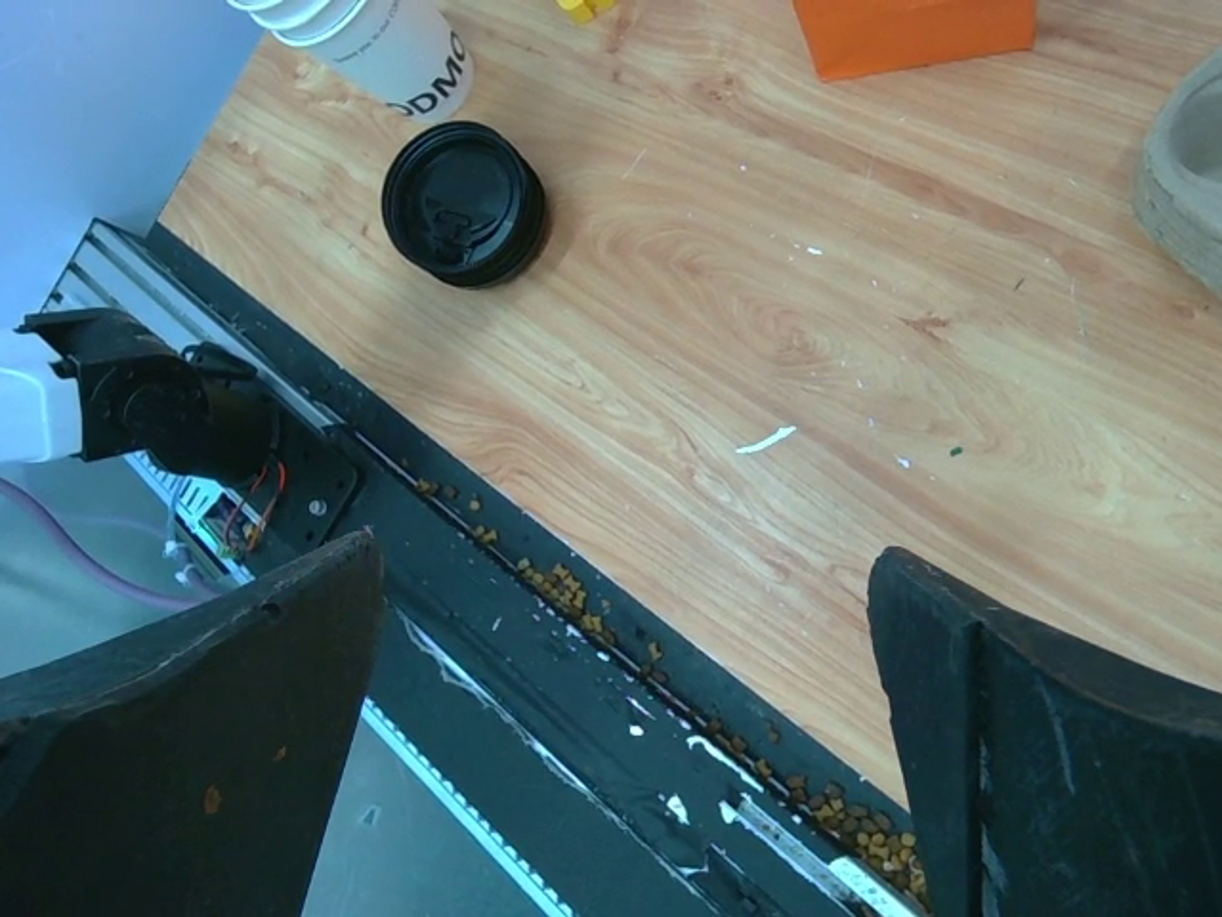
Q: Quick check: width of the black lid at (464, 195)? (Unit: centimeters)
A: 10.2 cm
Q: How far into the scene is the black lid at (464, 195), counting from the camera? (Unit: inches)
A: 19.5 in
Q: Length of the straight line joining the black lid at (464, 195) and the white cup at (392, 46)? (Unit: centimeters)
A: 10.0 cm
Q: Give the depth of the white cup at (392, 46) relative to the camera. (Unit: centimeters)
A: 49.3 cm
